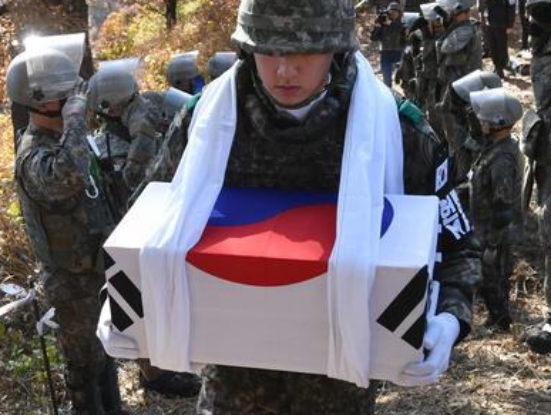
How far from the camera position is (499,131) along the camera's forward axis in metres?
5.60

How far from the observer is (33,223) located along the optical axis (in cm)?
392

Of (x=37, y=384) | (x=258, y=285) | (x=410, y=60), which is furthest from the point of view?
(x=410, y=60)

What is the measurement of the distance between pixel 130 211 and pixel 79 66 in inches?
69.4

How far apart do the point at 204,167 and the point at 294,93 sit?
35 centimetres

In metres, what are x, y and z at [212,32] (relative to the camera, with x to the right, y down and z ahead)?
(-1.57, -4.39, 20.15)

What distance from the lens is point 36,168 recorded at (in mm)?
3723

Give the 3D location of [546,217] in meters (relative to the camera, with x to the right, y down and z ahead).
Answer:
(1.70, 0.06, 4.98)

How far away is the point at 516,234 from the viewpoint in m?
5.70

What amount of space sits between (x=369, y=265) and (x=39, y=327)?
2.43 m

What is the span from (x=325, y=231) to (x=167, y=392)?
303 centimetres

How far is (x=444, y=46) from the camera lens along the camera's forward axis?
8697 millimetres

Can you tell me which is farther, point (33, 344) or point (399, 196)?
point (33, 344)

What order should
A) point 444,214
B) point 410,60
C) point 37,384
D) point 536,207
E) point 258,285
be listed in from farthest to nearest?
point 410,60
point 536,207
point 37,384
point 444,214
point 258,285

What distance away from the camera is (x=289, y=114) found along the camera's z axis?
2.47 m

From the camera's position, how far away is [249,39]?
2404mm

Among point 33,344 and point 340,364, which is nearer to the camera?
point 340,364

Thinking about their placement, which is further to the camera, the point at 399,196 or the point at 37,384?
the point at 37,384

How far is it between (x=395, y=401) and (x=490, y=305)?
149cm

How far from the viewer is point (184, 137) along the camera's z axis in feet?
8.87

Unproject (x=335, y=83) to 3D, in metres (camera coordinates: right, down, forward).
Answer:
(0.19, -0.39, 2.49)

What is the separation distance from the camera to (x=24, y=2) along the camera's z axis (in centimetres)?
1119

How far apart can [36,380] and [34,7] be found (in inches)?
294
